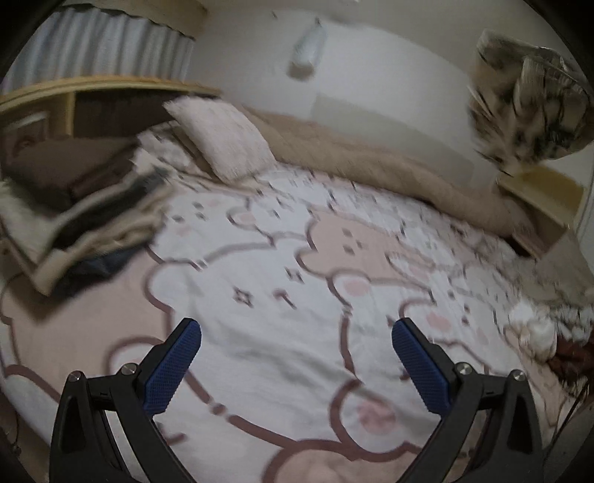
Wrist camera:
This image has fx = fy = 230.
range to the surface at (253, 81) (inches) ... 40.9
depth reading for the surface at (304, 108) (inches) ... 43.7
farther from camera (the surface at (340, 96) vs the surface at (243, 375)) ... surface at (340, 96)
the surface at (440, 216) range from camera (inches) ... 38.7
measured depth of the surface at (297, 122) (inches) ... 42.1
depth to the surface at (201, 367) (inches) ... 7.5
